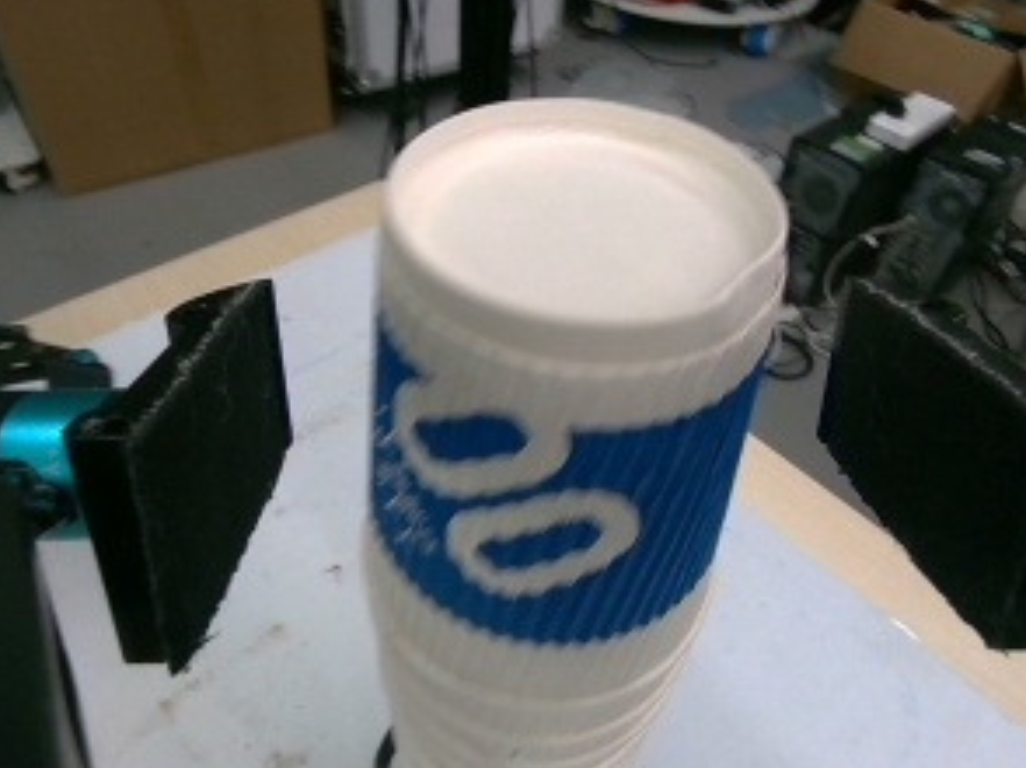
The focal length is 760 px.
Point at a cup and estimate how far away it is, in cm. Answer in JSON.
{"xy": [584, 232], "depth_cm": 10.9}
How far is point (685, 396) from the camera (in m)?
0.101
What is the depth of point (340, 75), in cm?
217.8
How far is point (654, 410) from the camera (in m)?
0.101
